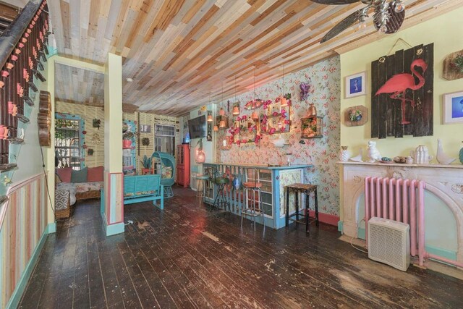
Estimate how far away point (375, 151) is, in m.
2.63
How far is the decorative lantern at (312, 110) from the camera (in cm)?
347.6
